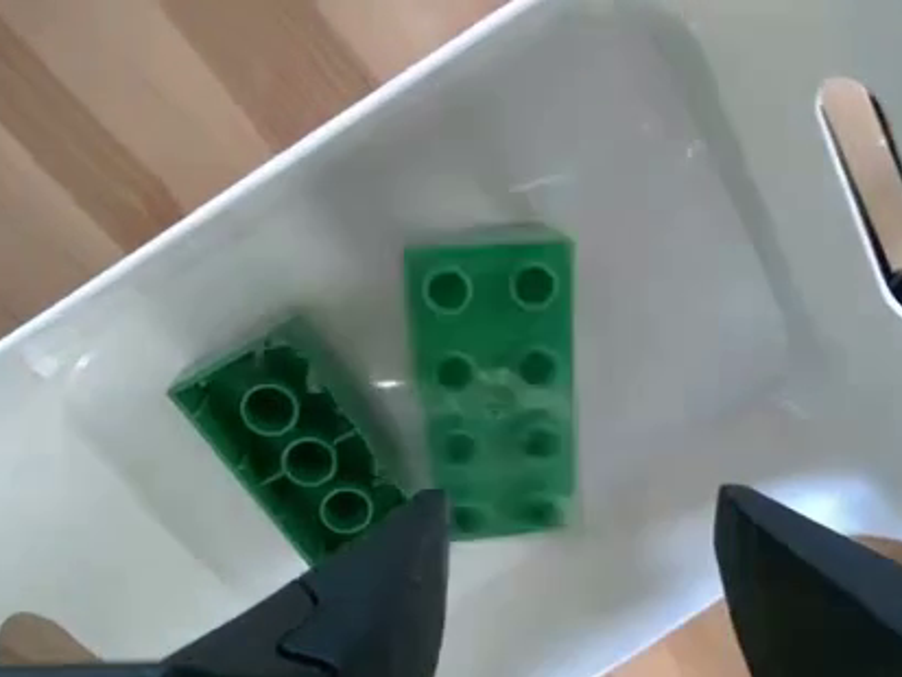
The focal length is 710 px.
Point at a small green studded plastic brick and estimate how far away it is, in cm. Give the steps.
Location: (274, 405)
Edges: (241, 480), (356, 390)
Apparent size = sqrt((356 - 241)**2 + (480 - 390)**2) = 146 px
Actual size ~ 3.8 cm
Distance from the camera = focal length * actual size / apparent size = 710 * 3.8 / 146 = 18.5 cm
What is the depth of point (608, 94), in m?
0.181
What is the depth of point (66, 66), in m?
0.158
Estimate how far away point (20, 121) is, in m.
0.160
